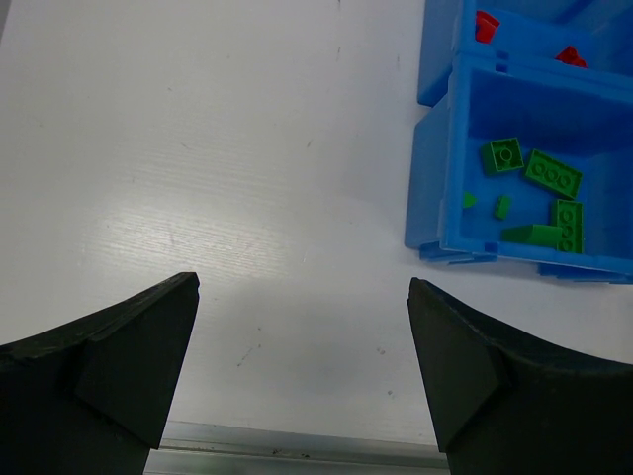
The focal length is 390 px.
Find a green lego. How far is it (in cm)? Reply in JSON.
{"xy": [550, 173], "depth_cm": 41.2}
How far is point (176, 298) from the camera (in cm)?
13.0
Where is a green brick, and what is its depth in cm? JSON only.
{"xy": [537, 235], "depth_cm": 35.9}
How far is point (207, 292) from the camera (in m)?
0.351
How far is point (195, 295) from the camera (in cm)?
15.1
